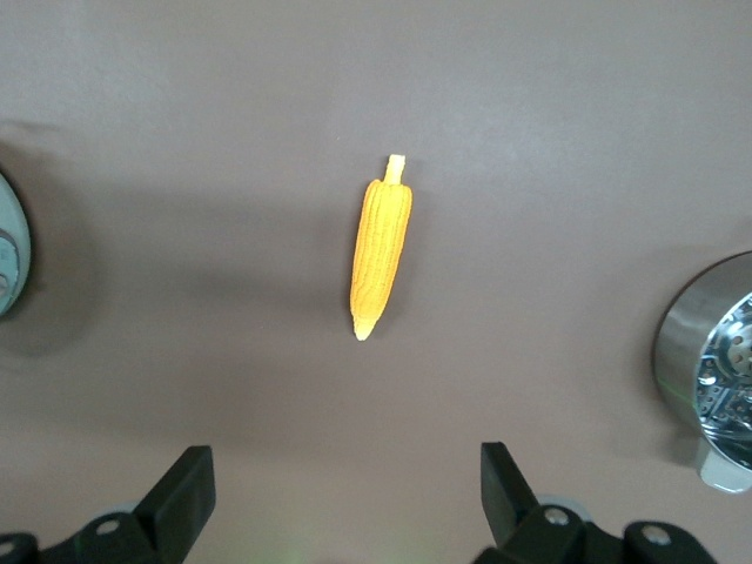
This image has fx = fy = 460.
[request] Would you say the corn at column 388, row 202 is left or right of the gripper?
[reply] right
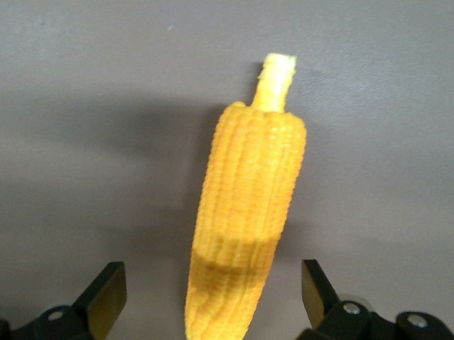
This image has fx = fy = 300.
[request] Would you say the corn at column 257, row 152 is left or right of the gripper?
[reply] right
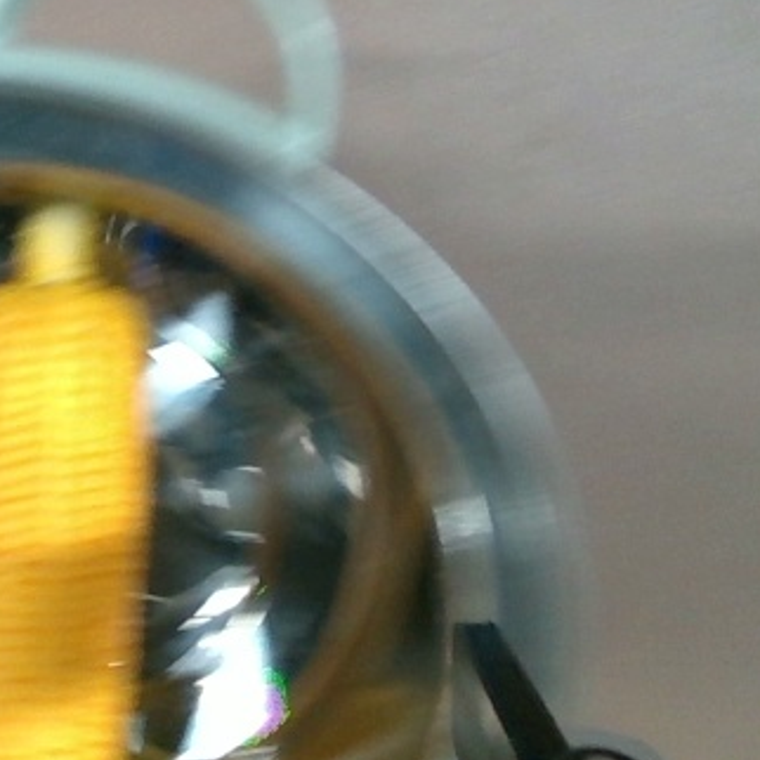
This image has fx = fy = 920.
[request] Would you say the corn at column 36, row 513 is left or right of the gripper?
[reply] left
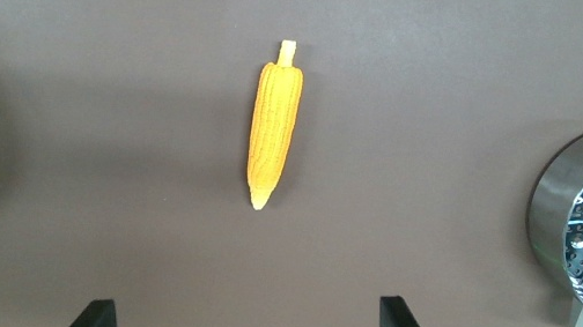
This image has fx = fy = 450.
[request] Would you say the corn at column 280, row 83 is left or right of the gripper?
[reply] right
